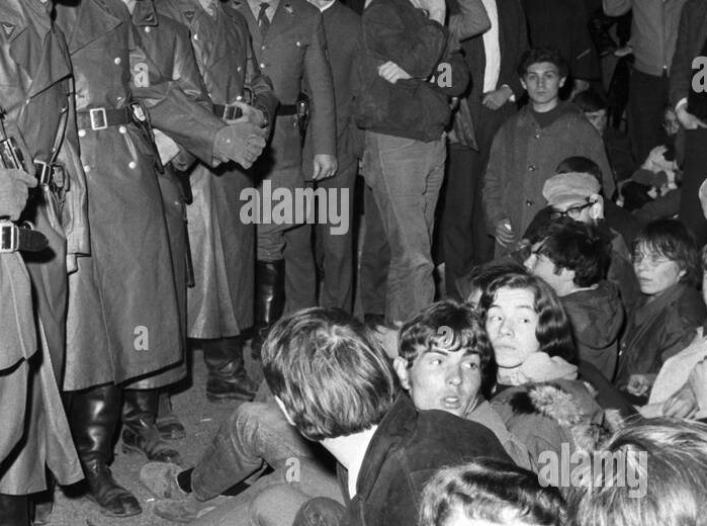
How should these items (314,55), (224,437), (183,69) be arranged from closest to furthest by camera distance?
(224,437) < (183,69) < (314,55)

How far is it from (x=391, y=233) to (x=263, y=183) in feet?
2.33

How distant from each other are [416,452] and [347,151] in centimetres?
423

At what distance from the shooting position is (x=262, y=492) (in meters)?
3.96

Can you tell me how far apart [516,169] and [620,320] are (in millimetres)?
1829

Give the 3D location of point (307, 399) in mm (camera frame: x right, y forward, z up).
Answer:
(-108, 3326, -322)

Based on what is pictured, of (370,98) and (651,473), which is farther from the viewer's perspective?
(370,98)

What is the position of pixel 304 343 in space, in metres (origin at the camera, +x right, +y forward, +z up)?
(-0.12, 3.40, -0.19)

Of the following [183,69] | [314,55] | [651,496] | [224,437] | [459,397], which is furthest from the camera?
[314,55]

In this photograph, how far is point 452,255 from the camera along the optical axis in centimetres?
778

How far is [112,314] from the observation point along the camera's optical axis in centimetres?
508

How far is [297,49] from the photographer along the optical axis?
21.8ft

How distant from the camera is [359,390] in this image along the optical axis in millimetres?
3302

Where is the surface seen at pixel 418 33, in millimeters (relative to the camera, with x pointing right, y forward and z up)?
(312, 6798, 1107)

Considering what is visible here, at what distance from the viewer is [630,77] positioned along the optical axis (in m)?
9.30

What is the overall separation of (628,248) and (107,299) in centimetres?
236

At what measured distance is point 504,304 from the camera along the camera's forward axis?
441 centimetres

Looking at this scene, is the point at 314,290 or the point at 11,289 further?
the point at 314,290

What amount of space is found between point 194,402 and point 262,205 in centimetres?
104

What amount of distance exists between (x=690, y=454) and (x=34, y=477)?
2.38 metres

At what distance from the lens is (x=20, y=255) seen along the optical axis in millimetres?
3933

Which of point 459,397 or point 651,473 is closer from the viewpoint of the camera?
point 651,473

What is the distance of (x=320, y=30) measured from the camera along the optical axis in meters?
6.72
